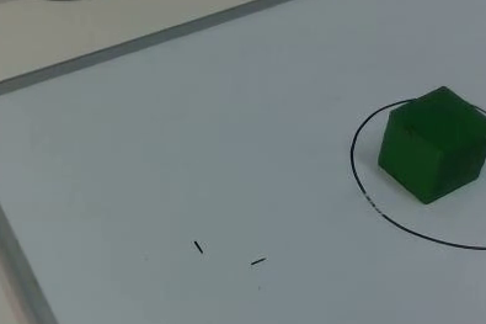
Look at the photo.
1. The green cube: how wide?
(A) 2 inches (B) 5 inches (C) 3 inches (D) 1 inch
C
